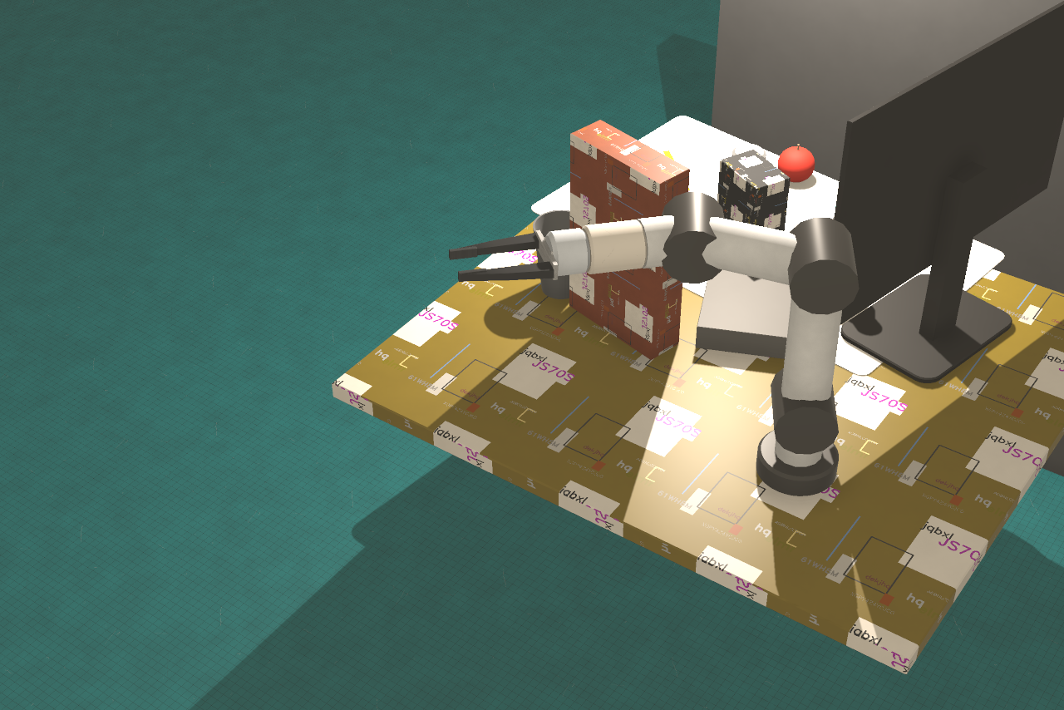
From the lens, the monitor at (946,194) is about 2.12 metres away.
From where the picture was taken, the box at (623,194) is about 2.13 metres away.
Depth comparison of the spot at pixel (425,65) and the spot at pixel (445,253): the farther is the spot at pixel (425,65).
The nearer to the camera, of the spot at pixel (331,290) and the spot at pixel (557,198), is the spot at pixel (557,198).
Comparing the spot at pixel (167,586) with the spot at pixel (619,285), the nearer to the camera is the spot at pixel (619,285).
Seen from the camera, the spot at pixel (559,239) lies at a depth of 1.90 metres.
